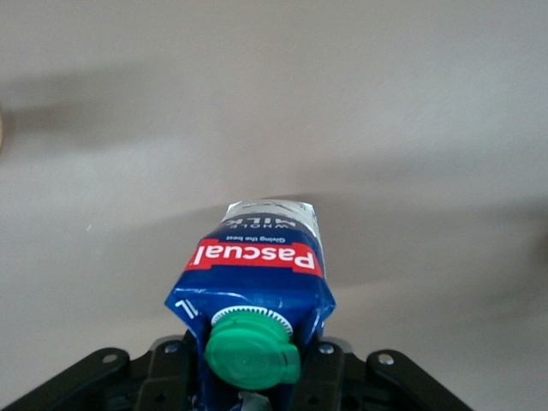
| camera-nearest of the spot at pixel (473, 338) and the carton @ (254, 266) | The carton @ (254, 266) |
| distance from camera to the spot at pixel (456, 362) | 15.0 inches |
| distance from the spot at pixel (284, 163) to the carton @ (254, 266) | 9.0 inches |
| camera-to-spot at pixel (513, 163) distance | 13.9 inches |
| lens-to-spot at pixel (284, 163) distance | 13.5 inches |
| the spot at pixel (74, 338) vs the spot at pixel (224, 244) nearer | The spot at pixel (224, 244) |
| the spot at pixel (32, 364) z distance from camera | 14.2 inches |
